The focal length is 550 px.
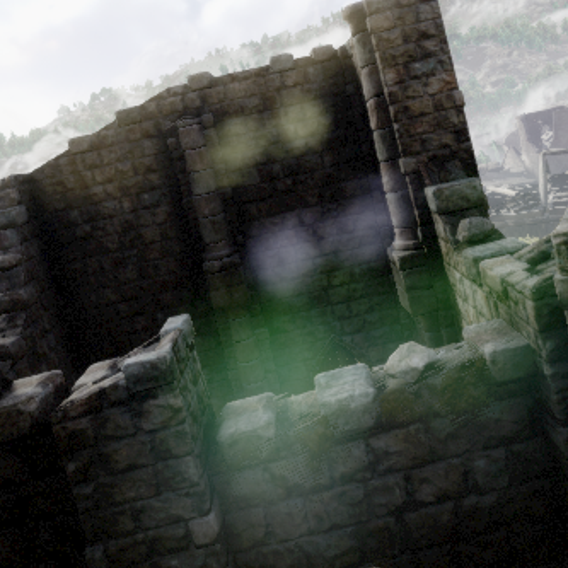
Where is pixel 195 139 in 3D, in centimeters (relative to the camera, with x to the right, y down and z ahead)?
(-234, -385, 1399)

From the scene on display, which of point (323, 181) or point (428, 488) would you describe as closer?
point (428, 488)

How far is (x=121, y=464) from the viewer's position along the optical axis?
602 cm

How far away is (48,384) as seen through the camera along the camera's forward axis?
21.5ft

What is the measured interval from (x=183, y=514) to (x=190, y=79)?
36.7 ft

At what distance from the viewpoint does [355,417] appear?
6.27m

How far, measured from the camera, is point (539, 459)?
6399mm

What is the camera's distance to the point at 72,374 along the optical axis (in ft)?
51.1

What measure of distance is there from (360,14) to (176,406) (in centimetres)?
757

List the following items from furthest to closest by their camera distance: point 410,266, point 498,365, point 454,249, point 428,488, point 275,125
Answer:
point 275,125 > point 410,266 > point 454,249 > point 428,488 > point 498,365

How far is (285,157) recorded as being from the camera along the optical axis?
14.7 meters

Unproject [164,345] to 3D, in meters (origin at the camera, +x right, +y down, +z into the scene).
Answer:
(-1.27, 0.61, 6.09)

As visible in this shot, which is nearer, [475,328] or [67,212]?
[475,328]

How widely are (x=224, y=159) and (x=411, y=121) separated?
21.3ft

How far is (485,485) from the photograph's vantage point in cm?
649

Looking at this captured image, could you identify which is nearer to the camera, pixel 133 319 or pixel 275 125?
pixel 275 125

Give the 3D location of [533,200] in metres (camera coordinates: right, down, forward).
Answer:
(17.03, -5.80, 36.59)

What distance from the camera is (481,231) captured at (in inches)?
345

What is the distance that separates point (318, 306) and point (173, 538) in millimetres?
9983

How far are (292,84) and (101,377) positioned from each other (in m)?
10.3

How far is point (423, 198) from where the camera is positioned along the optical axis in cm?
997

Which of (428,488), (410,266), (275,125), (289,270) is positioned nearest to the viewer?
(428,488)

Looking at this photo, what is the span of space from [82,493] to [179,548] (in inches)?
45.2
